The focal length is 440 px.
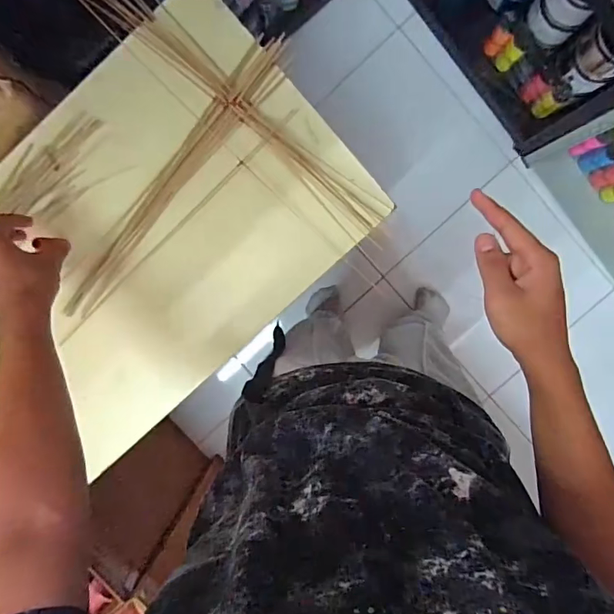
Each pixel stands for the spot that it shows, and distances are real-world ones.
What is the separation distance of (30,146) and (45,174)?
0.051 meters

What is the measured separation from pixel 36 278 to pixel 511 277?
482 millimetres

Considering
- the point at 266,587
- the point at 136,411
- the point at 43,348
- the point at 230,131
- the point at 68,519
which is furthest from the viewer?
the point at 136,411

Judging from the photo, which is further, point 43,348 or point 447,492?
point 43,348

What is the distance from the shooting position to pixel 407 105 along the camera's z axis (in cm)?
137.5

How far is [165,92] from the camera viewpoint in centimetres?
60.5

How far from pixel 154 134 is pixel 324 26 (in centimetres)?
94.6

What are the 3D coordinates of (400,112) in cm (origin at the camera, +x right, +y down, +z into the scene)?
(29.8, -60.4, 138.9)

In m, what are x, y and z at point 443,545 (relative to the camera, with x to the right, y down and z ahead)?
(0.081, 0.141, 0.254)

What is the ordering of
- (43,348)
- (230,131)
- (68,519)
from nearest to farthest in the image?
1. (68,519)
2. (43,348)
3. (230,131)

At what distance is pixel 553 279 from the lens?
372 mm

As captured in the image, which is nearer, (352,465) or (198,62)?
(352,465)

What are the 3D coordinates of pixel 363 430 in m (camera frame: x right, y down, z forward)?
(0.046, 0.099, 0.350)

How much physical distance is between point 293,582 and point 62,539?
20.0 centimetres

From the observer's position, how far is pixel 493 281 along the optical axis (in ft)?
1.244

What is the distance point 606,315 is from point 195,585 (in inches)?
65.13

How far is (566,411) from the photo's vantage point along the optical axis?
36.0 cm

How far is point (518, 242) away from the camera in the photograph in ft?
1.256

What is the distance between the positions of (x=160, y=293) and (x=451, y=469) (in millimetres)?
477

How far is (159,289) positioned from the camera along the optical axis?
649 millimetres

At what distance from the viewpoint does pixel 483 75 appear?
1260 mm

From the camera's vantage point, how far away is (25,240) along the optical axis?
0.585m

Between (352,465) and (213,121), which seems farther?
(213,121)
